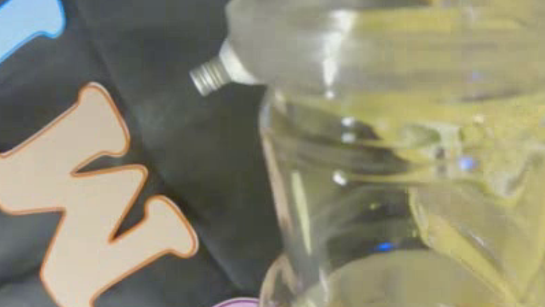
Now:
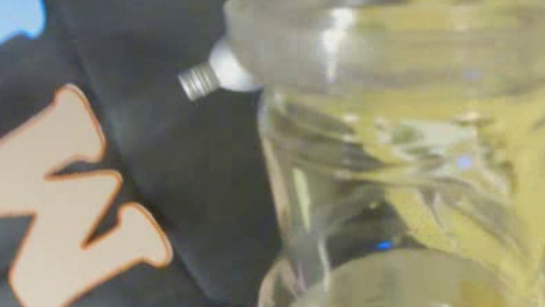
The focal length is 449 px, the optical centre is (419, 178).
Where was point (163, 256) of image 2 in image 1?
[190, 247]
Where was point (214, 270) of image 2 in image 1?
[241, 260]
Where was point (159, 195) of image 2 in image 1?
[185, 187]
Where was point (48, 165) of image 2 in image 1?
[75, 162]
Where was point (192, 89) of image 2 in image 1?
[203, 85]
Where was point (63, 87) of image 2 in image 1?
[87, 85]
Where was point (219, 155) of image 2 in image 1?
[241, 147]
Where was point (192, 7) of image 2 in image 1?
[209, 2]
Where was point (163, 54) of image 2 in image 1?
[184, 48]
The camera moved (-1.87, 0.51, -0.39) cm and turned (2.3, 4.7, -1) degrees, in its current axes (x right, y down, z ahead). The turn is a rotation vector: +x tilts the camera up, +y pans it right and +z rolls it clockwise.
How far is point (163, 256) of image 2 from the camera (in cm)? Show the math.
Same point in image 1: (190, 247)
Lens distortion: too large to triangulate
Depth ≈ 61.0 cm
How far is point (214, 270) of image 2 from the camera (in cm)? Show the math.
Same point in image 1: (241, 260)
Lens distortion: too large to triangulate
Depth ≈ 64.2 cm
